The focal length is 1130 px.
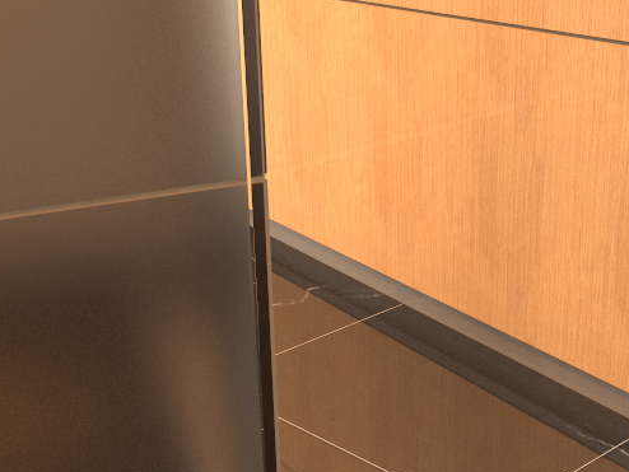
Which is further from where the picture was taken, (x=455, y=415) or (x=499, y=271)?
(x=455, y=415)

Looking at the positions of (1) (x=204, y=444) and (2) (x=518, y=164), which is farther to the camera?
(1) (x=204, y=444)

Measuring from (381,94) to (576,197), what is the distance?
0.32 m

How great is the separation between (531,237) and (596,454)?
0.23m

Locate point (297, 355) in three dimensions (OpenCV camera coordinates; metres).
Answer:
(-0.02, 0.17, 1.63)

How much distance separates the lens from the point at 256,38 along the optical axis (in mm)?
1545

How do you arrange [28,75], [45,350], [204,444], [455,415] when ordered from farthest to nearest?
[204,444] > [45,350] > [28,75] > [455,415]

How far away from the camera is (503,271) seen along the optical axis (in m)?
1.19

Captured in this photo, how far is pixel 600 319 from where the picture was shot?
108 cm

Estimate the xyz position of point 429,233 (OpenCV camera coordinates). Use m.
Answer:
(0.13, 0.00, 1.29)

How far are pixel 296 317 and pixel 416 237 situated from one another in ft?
1.13

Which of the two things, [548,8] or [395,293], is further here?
[395,293]

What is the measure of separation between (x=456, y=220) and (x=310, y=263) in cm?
34

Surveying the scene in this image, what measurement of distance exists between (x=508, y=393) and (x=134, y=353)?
2.15 feet

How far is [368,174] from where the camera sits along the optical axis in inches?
54.2

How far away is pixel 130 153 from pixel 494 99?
61 centimetres

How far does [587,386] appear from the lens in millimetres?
1116

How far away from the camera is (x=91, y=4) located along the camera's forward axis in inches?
59.2

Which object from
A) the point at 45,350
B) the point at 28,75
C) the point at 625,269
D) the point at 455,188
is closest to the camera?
the point at 625,269

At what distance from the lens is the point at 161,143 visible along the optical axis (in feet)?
5.22

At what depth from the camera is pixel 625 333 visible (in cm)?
106

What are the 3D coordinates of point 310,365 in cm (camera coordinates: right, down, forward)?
(-1, 18, 160)

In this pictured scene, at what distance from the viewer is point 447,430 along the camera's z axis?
134 cm
